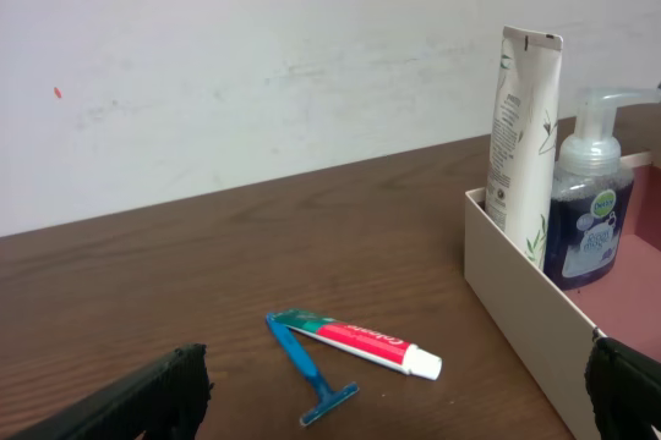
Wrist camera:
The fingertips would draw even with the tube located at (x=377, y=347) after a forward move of 5.9 in.
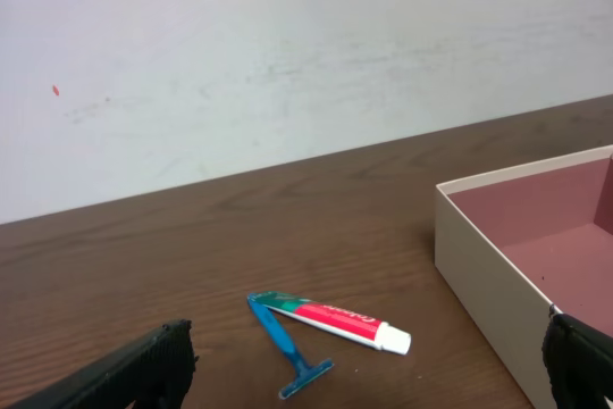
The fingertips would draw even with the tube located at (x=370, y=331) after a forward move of 5.6 in.
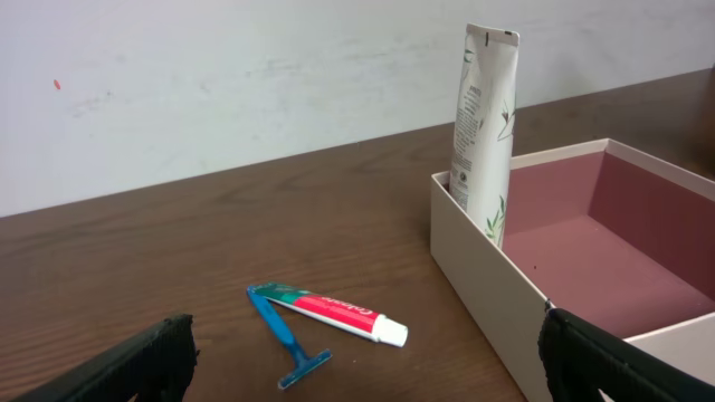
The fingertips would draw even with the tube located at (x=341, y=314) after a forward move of 6.0 in.
